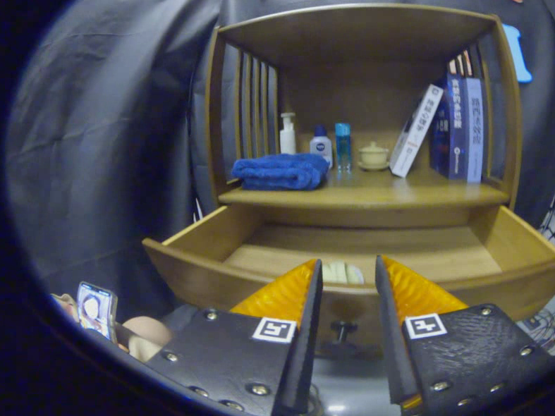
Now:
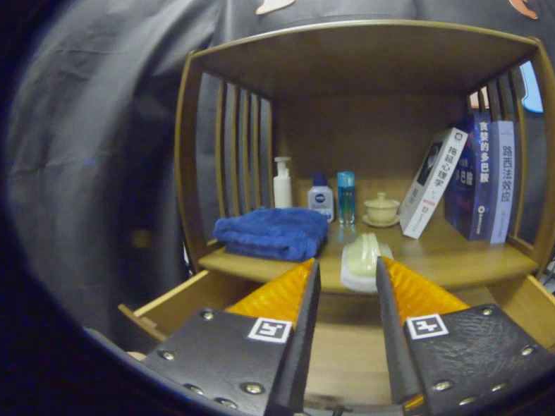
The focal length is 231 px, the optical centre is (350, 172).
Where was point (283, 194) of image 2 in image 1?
[288, 145]
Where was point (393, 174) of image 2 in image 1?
[383, 127]
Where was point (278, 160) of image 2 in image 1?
[284, 116]
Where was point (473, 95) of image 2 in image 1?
[451, 62]
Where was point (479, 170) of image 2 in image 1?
[453, 117]
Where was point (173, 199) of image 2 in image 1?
[184, 162]
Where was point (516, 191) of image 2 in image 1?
[486, 136]
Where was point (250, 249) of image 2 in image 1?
[265, 182]
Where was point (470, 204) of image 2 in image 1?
[447, 148]
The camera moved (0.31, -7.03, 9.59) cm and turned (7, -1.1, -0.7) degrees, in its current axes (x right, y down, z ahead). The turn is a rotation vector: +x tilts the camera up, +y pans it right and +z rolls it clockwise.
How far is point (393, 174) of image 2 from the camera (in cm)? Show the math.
In image 1: (383, 127)
Lens distortion: too large to triangulate
Depth ~ 59.5 cm
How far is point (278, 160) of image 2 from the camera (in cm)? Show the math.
In image 1: (284, 116)
Lens distortion: too large to triangulate
Depth ~ 53.1 cm
